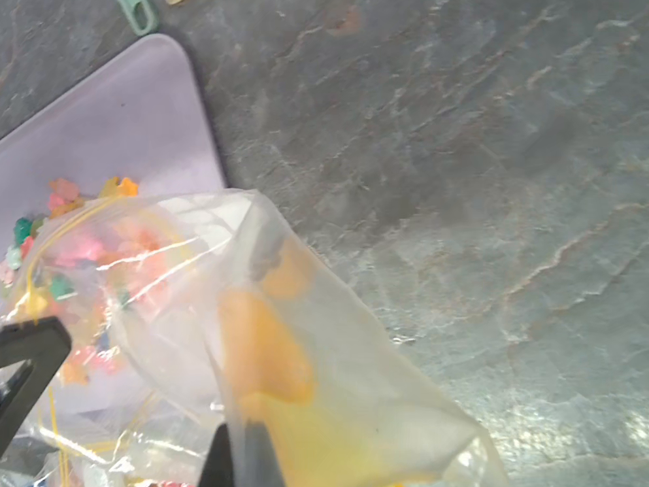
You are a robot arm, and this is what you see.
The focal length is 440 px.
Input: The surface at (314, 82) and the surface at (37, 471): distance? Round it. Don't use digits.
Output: seventeen inches
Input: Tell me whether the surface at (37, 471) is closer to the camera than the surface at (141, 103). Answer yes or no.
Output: no
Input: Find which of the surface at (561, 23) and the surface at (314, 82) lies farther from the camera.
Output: the surface at (314, 82)
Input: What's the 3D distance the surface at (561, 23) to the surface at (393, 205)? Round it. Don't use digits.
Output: five inches
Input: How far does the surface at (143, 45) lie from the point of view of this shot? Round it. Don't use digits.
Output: thirteen inches
